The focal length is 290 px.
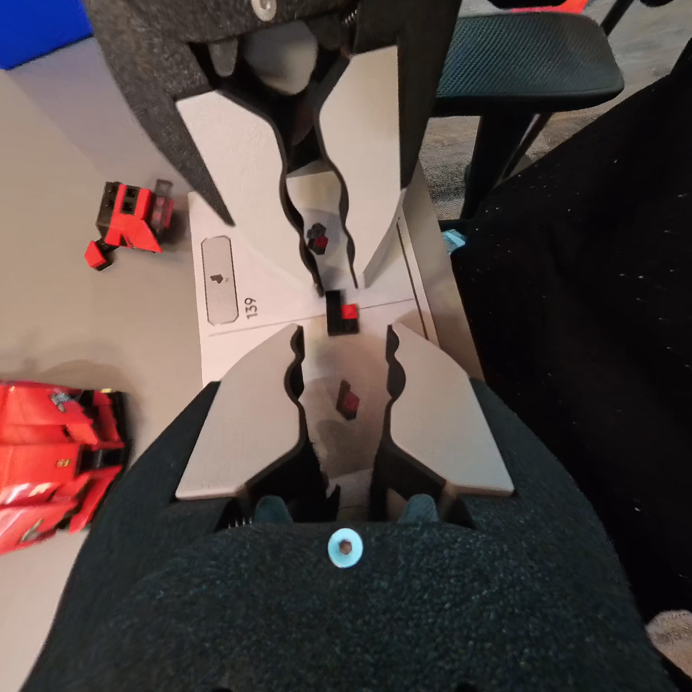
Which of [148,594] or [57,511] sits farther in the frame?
[57,511]

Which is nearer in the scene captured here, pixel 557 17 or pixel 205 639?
pixel 205 639

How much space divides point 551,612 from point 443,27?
0.133 m

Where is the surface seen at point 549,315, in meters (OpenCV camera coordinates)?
(0.120, -0.018, 0.171)

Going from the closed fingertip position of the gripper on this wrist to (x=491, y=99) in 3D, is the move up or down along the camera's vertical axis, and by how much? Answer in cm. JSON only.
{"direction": "up", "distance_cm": 19.7}

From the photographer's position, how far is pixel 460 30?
0.248 m

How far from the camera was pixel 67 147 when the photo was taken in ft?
0.611

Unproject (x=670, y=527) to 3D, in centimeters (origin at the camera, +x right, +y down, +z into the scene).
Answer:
(15.0, 8.3, 13.4)

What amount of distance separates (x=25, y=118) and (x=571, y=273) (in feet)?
1.186

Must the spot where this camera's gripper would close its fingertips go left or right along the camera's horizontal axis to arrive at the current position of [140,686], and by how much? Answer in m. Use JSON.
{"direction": "left", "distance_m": 0.026}

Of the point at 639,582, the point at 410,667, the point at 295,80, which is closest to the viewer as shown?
the point at 410,667

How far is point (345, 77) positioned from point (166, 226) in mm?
129

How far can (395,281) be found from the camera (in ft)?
0.544

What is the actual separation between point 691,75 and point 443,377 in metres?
0.243

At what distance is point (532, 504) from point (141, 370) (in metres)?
0.176

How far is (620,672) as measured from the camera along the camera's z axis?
1.48 inches

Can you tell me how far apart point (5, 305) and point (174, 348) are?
10.0 centimetres

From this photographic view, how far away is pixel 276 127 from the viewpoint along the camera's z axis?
94 mm

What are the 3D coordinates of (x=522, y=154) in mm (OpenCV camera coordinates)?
(387, -421, 637)

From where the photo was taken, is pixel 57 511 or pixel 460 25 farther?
pixel 460 25

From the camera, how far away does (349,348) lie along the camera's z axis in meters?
0.157

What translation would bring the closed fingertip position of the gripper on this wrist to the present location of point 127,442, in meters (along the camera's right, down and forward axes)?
(-0.109, 0.057, 0.002)

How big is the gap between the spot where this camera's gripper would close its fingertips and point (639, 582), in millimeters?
206

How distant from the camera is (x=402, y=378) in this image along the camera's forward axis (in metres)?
0.096

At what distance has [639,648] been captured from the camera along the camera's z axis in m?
0.042

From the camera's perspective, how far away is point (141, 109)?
0.087 metres

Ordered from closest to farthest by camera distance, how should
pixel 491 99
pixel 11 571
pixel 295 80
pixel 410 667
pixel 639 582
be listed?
pixel 410 667 → pixel 295 80 → pixel 11 571 → pixel 639 582 → pixel 491 99
